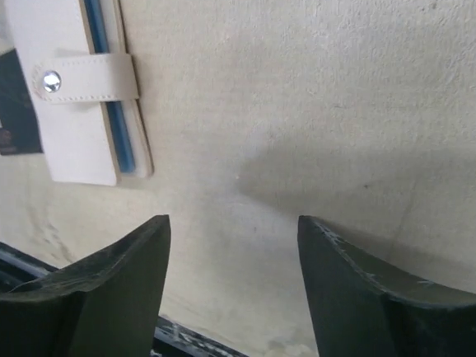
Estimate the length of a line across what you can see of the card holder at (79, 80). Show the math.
Actual size ~ 5.0 cm
Opposite edges: (29, 89), (133, 66)
Size in pixels = sqrt((133 - 29)**2 + (89 - 66)**2) = 107 px
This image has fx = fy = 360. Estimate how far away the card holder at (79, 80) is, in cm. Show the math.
Depth = focal length * actual size / size in pixels = 360 * 5.0 / 107 = 16.8 cm
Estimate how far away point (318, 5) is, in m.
0.125
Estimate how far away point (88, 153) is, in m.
0.187
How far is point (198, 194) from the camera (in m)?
0.180
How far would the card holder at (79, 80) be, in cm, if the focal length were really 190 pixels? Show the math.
Depth = focal length * actual size / size in pixels = 190 * 5.0 / 107 = 8.9 cm
